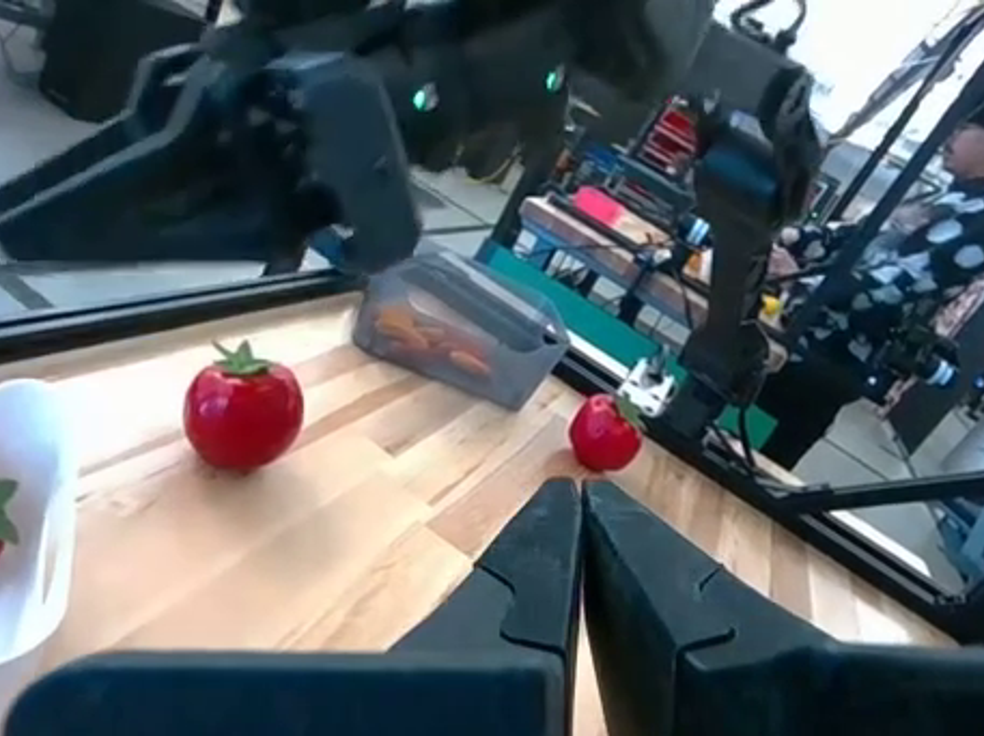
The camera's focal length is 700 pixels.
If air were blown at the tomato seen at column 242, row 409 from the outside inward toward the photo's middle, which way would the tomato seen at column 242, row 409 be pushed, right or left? right
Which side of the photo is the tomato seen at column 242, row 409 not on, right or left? right
